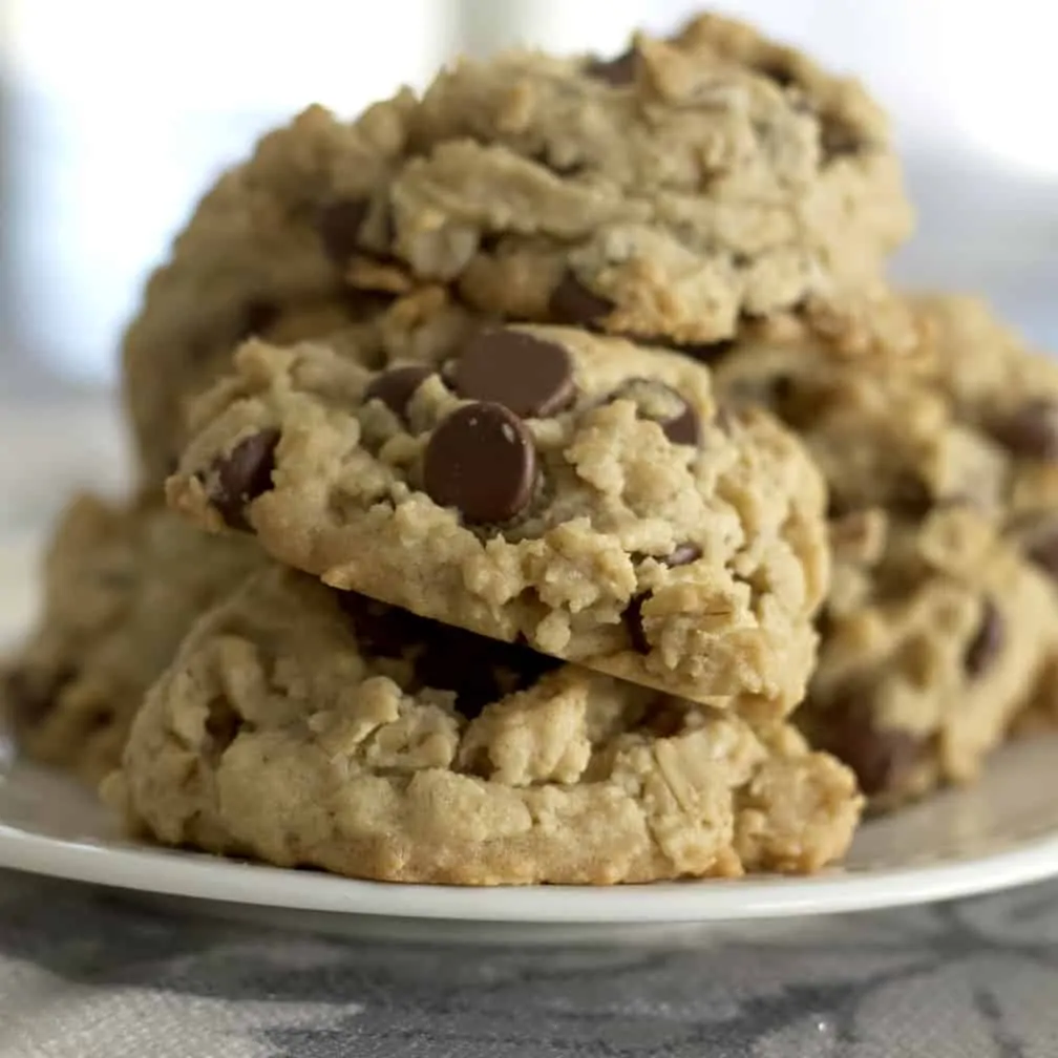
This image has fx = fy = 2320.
Please tell me whether point <745, 238> or point <636, 574> is farther from the camera.
[1] point <636, 574>
[2] point <745, 238>
2
how far away is point <748, 746> from the camera in this shot
[1] 0.431 m
[2] 0.203 m
2
So how far away from us is the chocolate chip seen at <515, 373> in this picture?
[1] 0.205 m
[2] 0.111 m
1
How far does point <776, 781> lie from the point of view of this shot?
[1] 0.718 m
[2] 0.108 m
[3] 0.203 m
[4] 0.382 m
3
